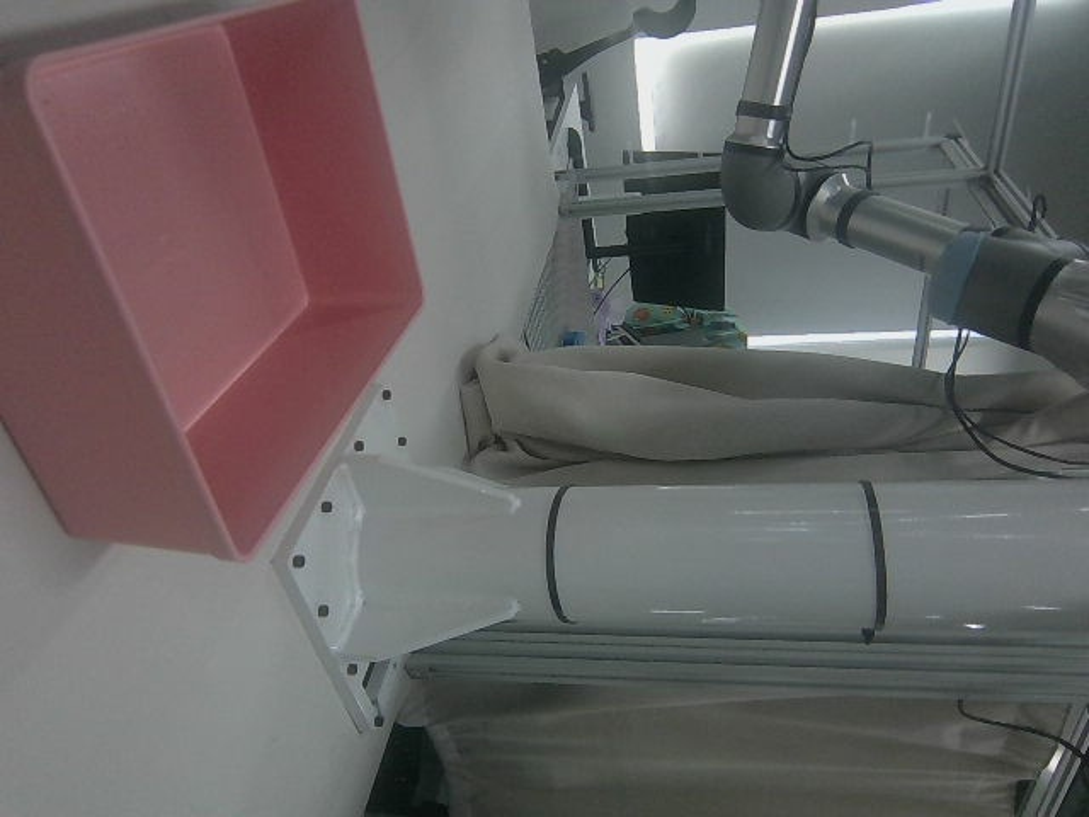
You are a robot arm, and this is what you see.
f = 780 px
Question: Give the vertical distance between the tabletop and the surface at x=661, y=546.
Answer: 28.9 cm

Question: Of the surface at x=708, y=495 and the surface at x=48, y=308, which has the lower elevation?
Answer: the surface at x=48, y=308

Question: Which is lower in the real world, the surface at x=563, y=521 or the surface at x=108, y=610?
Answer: the surface at x=108, y=610

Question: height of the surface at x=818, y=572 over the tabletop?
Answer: 41.2 cm

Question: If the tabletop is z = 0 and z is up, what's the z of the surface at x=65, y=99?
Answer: 0.0 cm

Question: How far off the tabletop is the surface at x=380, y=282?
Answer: 6.9 cm

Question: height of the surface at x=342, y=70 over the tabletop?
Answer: 8.3 cm

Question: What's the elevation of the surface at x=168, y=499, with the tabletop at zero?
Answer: 7.7 cm

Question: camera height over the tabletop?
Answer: 33.4 cm

